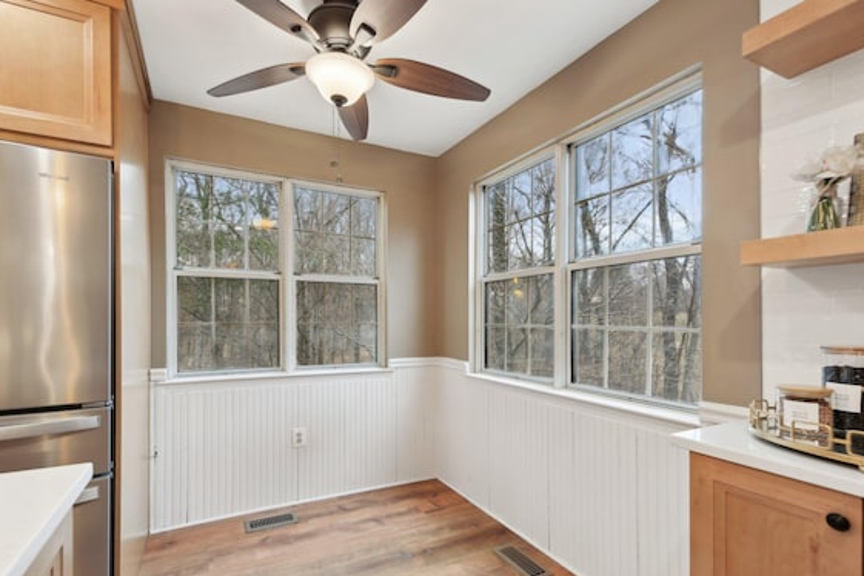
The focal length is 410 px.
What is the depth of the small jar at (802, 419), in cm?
108.3
